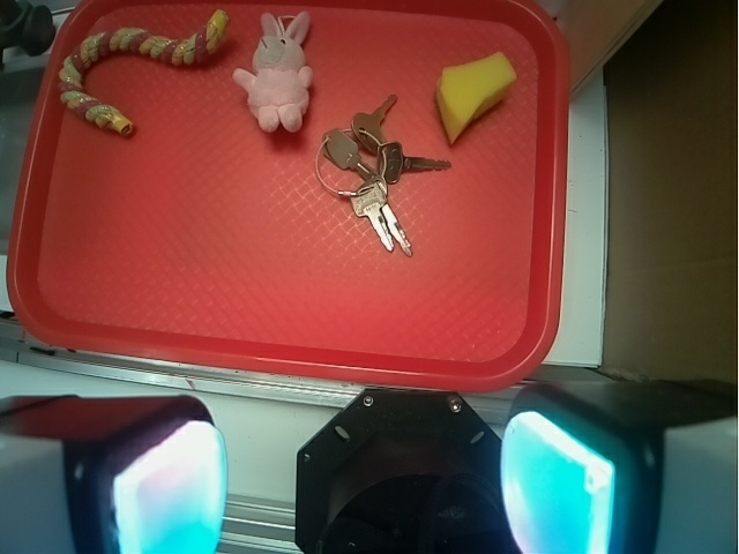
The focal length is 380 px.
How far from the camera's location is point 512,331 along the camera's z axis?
274 millimetres

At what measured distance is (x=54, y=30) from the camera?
0.30 metres

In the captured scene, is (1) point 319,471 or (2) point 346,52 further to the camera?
(2) point 346,52

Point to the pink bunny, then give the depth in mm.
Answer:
(277, 83), 260 mm

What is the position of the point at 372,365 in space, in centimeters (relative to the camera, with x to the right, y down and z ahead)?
(1.5, 5.8, 26.6)

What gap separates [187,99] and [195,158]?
0.05 m

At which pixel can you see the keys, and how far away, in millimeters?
[372,173], 280 millimeters

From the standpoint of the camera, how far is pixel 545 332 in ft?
0.86

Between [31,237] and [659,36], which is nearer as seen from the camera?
[659,36]

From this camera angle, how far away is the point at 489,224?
10.96 inches

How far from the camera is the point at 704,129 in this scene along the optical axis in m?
0.19

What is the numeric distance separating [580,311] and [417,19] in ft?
0.84

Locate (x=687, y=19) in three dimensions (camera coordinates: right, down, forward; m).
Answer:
(0.202, -0.158, 0.193)

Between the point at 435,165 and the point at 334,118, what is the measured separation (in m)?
0.09

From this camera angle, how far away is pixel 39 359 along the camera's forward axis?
11.20 inches

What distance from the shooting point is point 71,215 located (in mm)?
288

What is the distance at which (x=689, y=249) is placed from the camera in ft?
0.67

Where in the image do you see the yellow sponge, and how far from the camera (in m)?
(473,92), 0.256 m

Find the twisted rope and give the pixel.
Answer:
(129, 40)

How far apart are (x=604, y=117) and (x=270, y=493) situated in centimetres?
38.3
